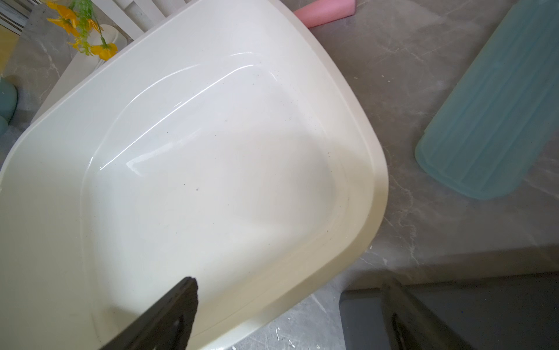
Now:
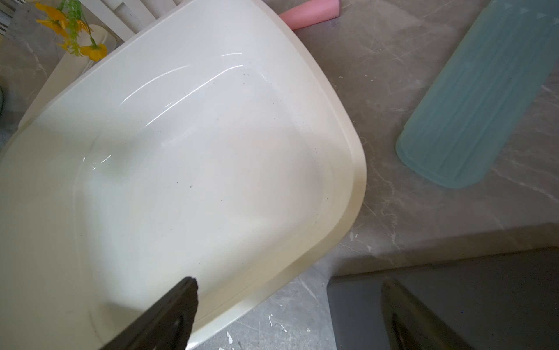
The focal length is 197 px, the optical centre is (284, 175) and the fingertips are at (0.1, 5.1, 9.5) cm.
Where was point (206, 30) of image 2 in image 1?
[216, 28]
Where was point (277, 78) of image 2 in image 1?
[289, 78]
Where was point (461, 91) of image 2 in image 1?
[489, 94]
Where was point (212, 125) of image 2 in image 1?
[221, 126]
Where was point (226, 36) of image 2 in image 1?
[236, 35]
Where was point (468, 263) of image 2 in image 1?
[498, 283]
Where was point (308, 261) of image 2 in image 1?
[323, 279]
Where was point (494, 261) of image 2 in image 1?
[528, 283]
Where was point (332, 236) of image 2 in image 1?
[351, 252]
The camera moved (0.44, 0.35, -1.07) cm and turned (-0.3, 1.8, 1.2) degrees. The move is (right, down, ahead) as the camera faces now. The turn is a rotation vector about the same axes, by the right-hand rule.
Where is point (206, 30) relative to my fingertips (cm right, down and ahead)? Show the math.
In image 1: (216, 28)
Lens distortion: small
With the camera's turn undone = (216, 28) rotated by (0.3, -1.8, -1.2) degrees = (206, 26)
Shift in y = 26 − 30 = -4 px, too small to triangulate
Depth ≈ 23.3 cm
Right of the camera ≈ -9.4 cm
Down from the camera ≈ -16.1 cm
From the fingertips = (right, down, depth) − fingertips = (-9.4, -16.1, 23.3) − (0.1, 5.1, 9.5) = (-9.5, -21.2, 13.8) cm
If I closed now, would that point be between the fingertips? no
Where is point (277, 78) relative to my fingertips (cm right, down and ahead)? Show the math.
In image 1: (289, 78)
Lens distortion: small
With the camera's turn undone = (289, 78) rotated by (0.3, -1.8, -1.2) degrees = (281, 77)
Shift in x = 281 − 277 = 4 px, too small to triangulate
Depth ≈ 23.2 cm
Right of the camera ≈ -0.8 cm
Down from the camera ≈ -10.7 cm
From the fingertips = (right, down, depth) − fingertips = (-0.8, -10.7, 23.2) − (0.1, 5.1, 9.5) = (-0.9, -15.8, 13.7) cm
If I closed now, would that point be between the fingertips? no
